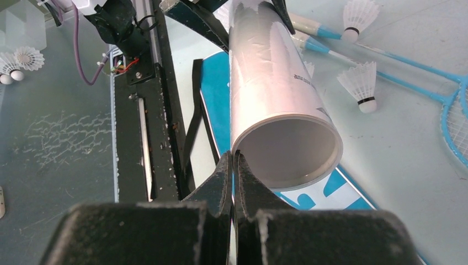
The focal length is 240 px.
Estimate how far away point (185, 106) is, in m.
0.501
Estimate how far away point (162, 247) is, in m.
0.030
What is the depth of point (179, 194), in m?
0.430
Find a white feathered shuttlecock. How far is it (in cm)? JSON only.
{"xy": [30, 58], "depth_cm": 66.4}
